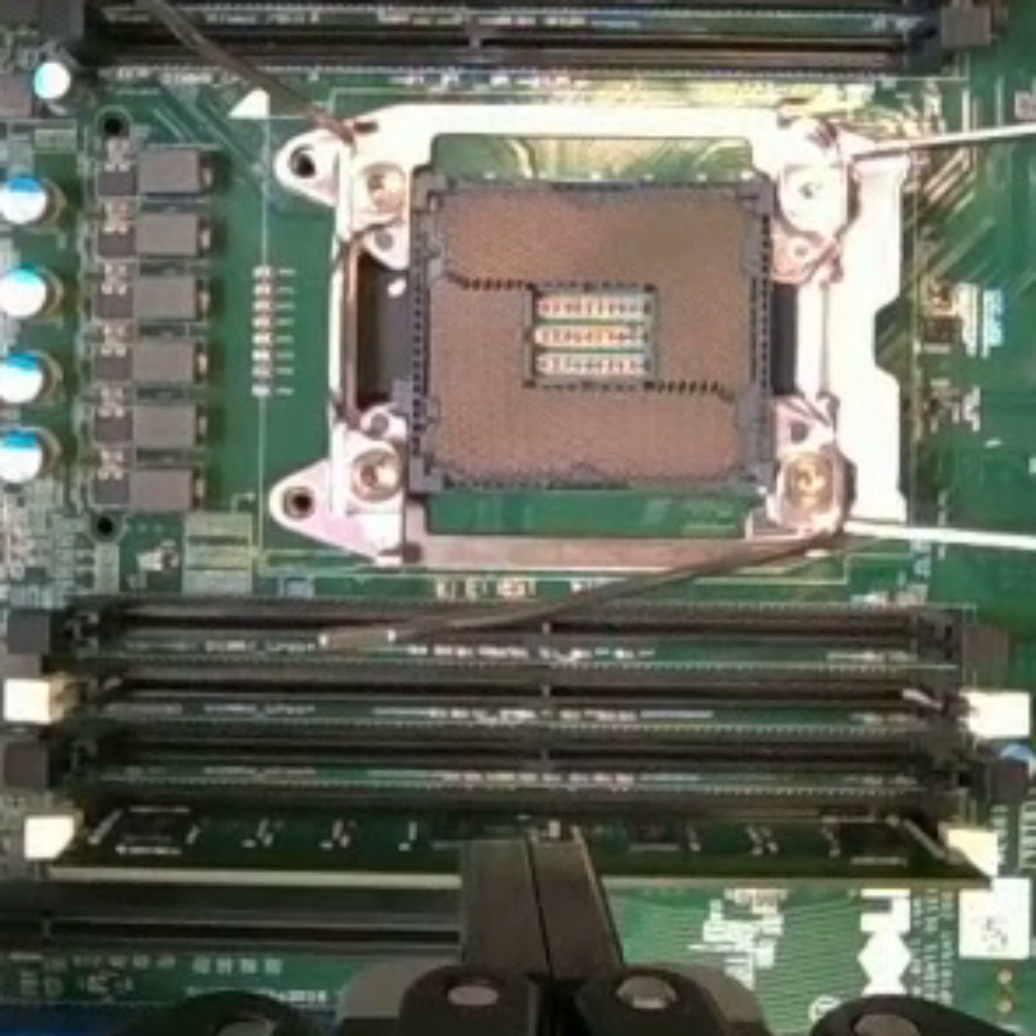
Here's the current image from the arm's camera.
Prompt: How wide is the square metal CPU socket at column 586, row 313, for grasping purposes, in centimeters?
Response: 5.8

